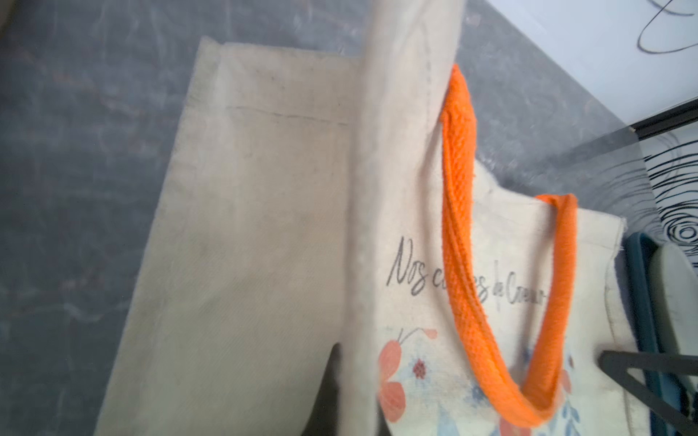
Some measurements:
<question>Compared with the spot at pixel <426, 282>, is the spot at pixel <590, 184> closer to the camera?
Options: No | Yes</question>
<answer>No</answer>
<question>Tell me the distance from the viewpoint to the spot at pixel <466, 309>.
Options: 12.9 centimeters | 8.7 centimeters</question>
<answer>12.9 centimeters</answer>
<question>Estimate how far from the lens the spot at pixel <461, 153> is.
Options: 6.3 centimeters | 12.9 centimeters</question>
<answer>12.9 centimeters</answer>
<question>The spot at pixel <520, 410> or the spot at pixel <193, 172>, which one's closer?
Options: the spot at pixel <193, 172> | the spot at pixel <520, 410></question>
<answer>the spot at pixel <193, 172></answer>
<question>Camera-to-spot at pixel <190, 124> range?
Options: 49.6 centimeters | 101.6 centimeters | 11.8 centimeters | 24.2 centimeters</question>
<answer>11.8 centimeters</answer>
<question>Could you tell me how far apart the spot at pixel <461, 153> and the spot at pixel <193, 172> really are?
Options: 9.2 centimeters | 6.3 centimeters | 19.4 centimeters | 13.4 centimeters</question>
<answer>13.4 centimeters</answer>
